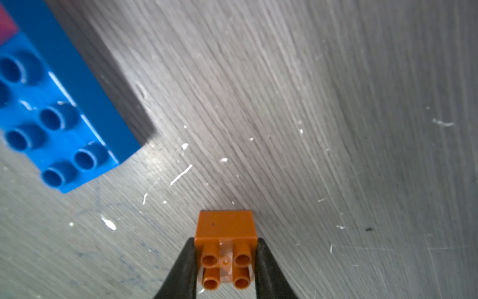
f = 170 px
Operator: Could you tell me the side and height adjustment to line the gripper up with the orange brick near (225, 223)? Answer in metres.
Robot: left: 0.004 m, up: 0.016 m
